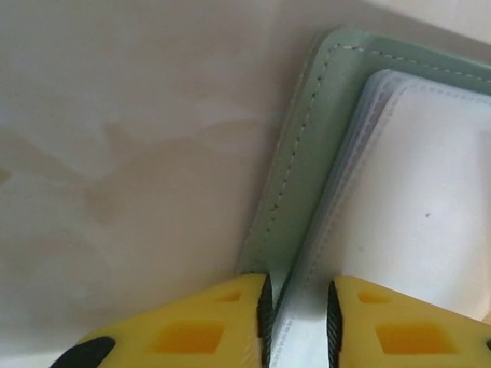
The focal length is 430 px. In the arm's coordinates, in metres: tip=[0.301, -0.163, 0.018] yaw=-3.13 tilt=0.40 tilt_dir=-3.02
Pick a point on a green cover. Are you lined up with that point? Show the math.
Green cover: at (348, 56)
Where the gripper would land: (300, 295)
Offset right in the image ≈ 0.011 m
Offset up in the image ≈ 0.052 m
Image right, in the arm's axes = (cos(yaw), sin(yaw)) = (cos(-3.13), sin(-3.13)) = (-1.000, -0.012)
Image up, in the arm's axes = (-sin(yaw), cos(yaw)) = (0.012, -1.000)
Move = offset right × image right + offset up × image up = 0.011 × (-1.000, -0.012) + 0.052 × (0.012, -1.000) = (-0.010, -0.052) m
New position = tip + move = (0.301, -0.163) + (-0.010, -0.052) = (0.291, -0.215) m
Length of the move = √((-0.010)² + (-0.052)²) = 0.053 m
Lined up (within 0.02 m)? 0.053 ≥ 0.02, so no
